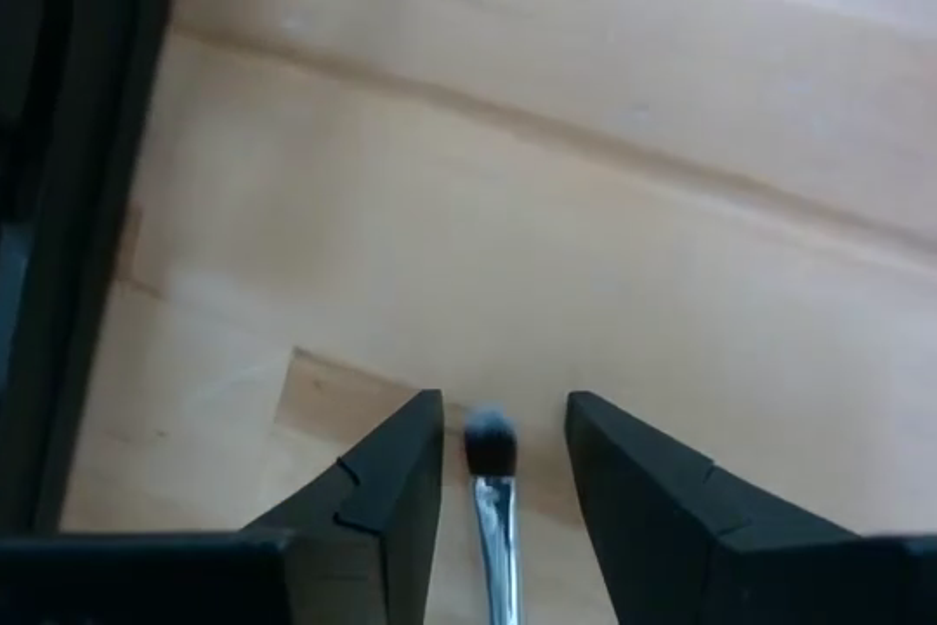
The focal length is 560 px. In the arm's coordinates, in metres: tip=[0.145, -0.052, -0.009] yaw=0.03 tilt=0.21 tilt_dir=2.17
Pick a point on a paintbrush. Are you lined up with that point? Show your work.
Paintbrush: pixel (491, 478)
Going straight down, the gripper lands at: (508, 415)
Gap right in the picture ≈ -0.003 m
Gap up in the picture ≈ -0.013 m
Picture right, in the arm's axes = (cos(yaw), sin(yaw)) = (cos(0.03), sin(0.03)) = (1.000, 0.030)
Picture up, in the arm's axes = (-sin(yaw), cos(yaw)) = (-0.030, 1.000)
Move = gap right · picture right + gap up · picture up = -0.003 · (1.000, 0.030) + (-0.013) · (-0.030, 1.000) = (-0.003, -0.013) m
New position = tip + move = (0.145, -0.052) + (-0.003, -0.013) = (0.142, -0.065) m
Length of the move = √((-0.003)² + (-0.013)²) = 0.013 m
Lined up (within 0.02 m)? 0.013 < 0.02, so yes
